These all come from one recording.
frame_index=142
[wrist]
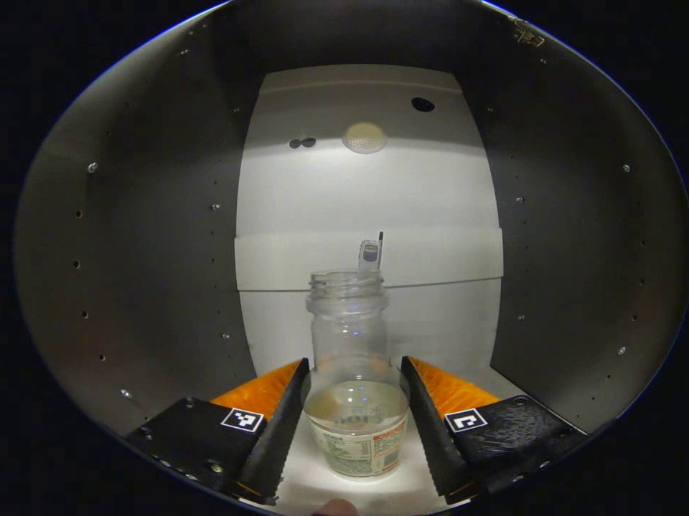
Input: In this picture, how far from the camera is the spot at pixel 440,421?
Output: Maybe 63 millimeters.
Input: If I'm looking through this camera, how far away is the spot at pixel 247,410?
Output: Somewhere near 76 millimeters.
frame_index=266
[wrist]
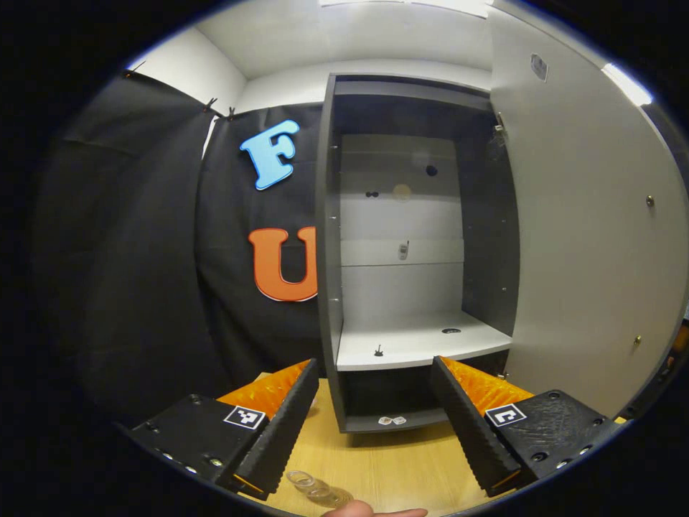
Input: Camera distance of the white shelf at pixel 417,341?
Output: Approximately 407 millimeters.
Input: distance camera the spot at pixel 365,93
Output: Around 344 millimeters.
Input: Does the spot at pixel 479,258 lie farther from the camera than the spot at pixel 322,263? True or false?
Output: True
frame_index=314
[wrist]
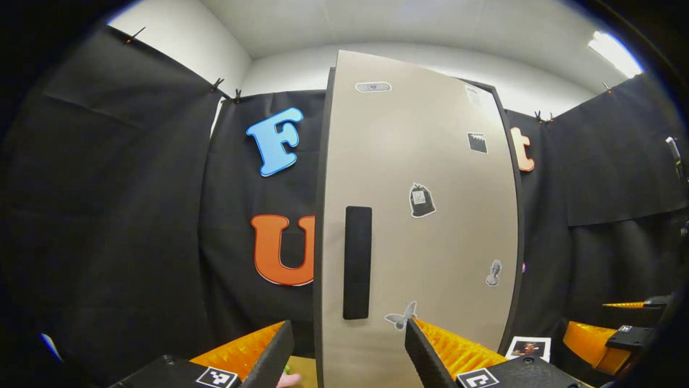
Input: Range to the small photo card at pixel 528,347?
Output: Approximately 419 millimeters.
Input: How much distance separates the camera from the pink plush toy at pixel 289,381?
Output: Roughly 417 millimeters from the viewpoint.
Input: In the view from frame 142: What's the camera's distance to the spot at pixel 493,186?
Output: Roughly 252 millimeters from the viewpoint.
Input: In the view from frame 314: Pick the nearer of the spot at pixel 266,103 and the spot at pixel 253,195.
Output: Should be the spot at pixel 253,195.
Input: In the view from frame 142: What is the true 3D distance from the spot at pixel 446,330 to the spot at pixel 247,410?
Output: Estimated: 244 millimeters.
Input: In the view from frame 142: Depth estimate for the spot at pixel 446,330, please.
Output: Estimated at 249 millimeters.
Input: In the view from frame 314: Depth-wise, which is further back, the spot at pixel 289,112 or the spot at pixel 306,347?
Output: The more distant is the spot at pixel 289,112.
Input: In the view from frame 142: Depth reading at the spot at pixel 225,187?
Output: Roughly 233 millimeters.
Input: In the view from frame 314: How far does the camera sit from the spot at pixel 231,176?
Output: Estimated at 898 millimeters.
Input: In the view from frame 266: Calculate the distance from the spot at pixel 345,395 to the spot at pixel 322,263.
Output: That's roughly 332 millimeters.
